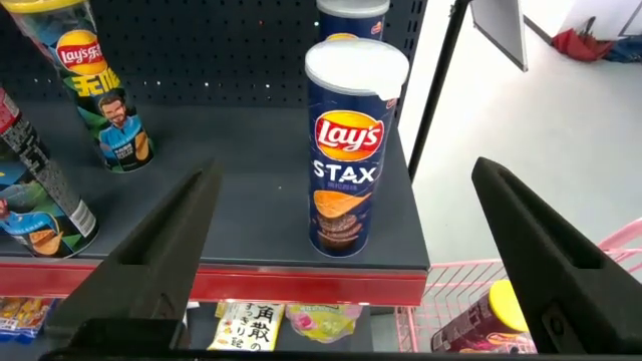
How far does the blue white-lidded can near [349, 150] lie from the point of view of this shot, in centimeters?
About 23.8 cm.

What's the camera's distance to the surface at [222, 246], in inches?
About 13.9 in.

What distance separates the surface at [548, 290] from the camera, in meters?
About 0.083 m.

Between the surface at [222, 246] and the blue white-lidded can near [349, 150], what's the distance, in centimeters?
About 19.4 cm.

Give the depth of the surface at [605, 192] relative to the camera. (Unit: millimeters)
About 1738 mm.

